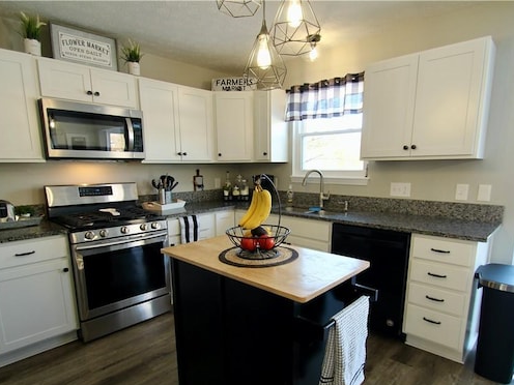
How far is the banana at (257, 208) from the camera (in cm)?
151.6
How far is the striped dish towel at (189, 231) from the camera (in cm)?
300.9
